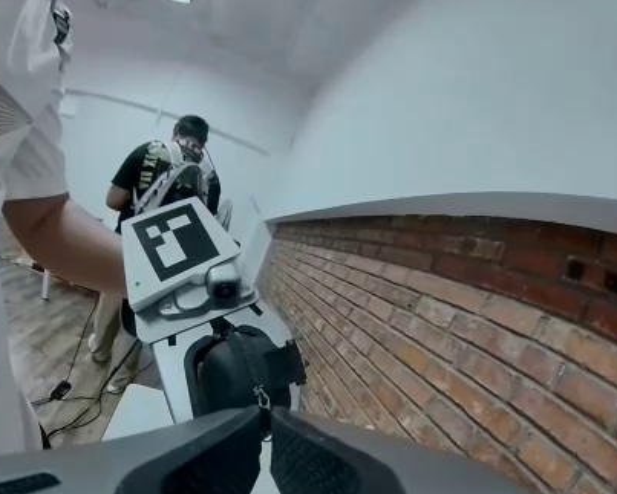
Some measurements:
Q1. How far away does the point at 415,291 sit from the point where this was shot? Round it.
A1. Around 60 centimetres

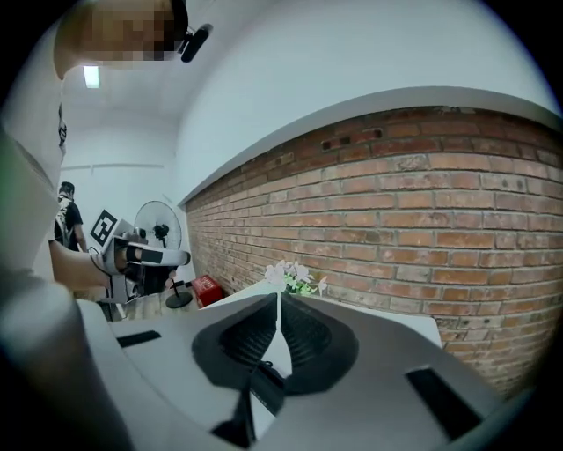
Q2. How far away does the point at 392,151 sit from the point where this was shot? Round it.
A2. Around 31 centimetres

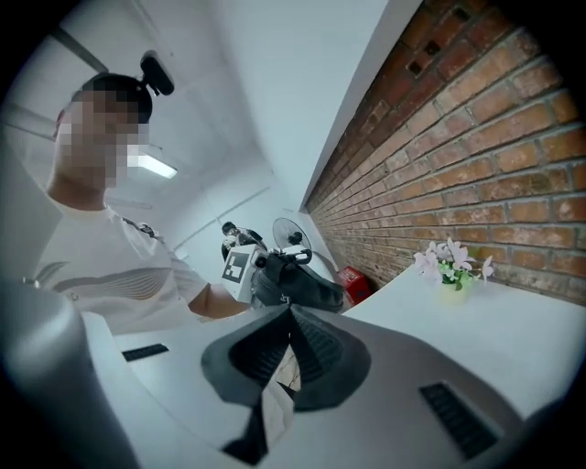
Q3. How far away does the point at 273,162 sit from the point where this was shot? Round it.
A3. Around 201 centimetres

